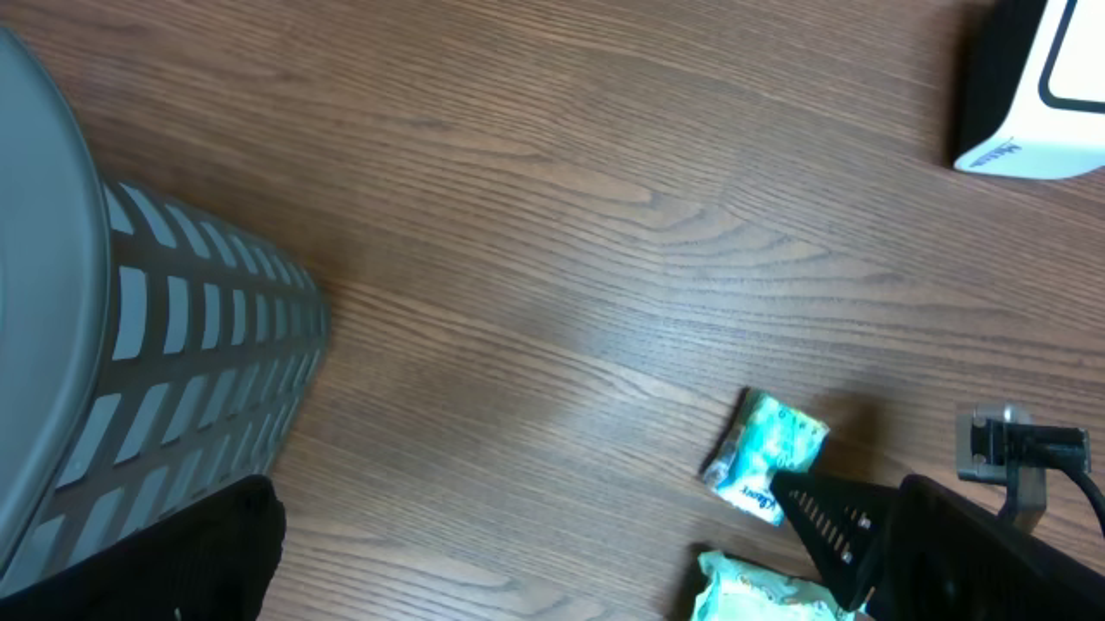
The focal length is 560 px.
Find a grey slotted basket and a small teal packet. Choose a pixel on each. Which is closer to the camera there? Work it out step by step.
Grey slotted basket: at (213, 311), depth: about 20.6 cm
Small teal packet: at (772, 440), depth: about 35.5 cm
Depths: 20.6 < 35.5
Closer to the camera: grey slotted basket
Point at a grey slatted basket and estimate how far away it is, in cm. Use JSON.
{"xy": [166, 316], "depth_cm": 17.4}
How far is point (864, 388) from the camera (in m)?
0.39
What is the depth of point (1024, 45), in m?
0.33
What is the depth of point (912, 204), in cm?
39.2
